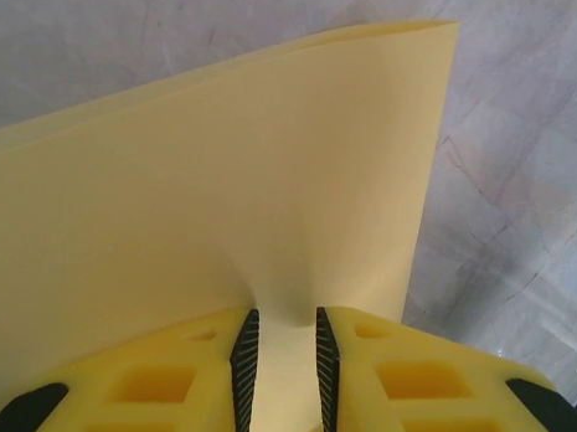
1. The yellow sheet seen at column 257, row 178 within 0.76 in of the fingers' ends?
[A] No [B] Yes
A
